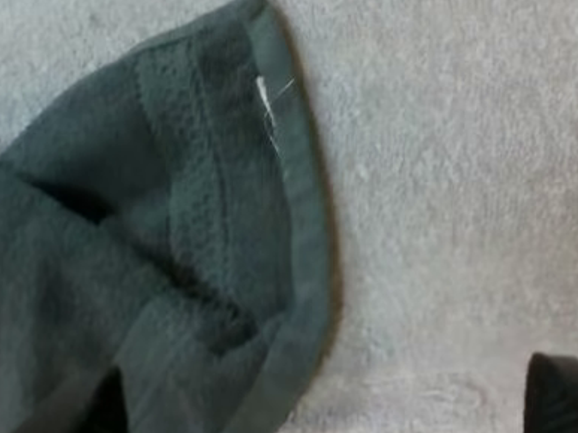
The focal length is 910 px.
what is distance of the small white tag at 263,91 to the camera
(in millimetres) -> I'd estimate 373 mm.
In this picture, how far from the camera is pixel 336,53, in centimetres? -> 36.8 cm, roughly.
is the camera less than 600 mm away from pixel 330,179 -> Yes.
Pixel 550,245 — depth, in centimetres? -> I'd say 32.9 cm.
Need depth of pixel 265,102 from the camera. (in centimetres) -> 37.2 cm.
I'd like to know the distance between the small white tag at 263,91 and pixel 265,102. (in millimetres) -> Straight line: 5 mm.
